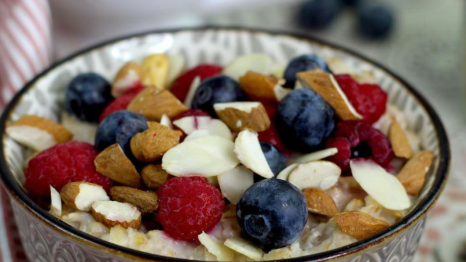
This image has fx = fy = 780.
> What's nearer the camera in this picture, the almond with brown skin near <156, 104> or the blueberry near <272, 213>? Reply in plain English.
Checking the almond with brown skin near <156, 104> against the blueberry near <272, 213>, the one with less depth is the blueberry.
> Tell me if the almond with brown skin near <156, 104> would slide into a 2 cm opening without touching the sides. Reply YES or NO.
YES
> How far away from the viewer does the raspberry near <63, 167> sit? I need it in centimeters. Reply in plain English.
The raspberry near <63, 167> lies at roughly 19.8 cm from the camera.
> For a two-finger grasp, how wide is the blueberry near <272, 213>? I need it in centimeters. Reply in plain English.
For the blueberry near <272, 213>, the width is 1.6 cm.
